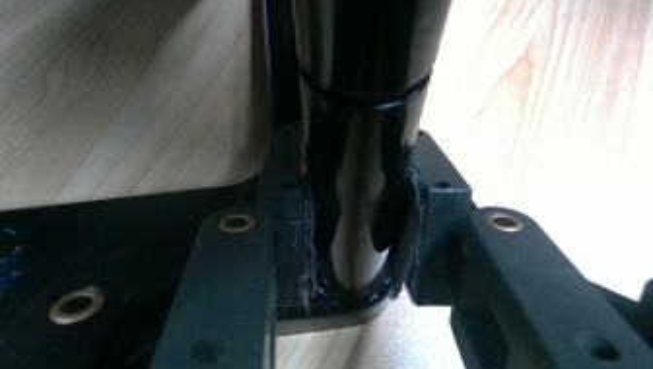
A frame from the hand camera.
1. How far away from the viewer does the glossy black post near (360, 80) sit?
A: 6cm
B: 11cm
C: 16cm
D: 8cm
A
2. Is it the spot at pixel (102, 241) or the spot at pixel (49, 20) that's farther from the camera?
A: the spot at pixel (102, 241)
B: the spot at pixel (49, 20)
B
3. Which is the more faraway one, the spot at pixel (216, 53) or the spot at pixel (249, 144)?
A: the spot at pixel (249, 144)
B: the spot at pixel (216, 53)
B
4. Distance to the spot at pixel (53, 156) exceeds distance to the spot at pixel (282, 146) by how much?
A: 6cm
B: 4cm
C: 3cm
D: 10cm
B
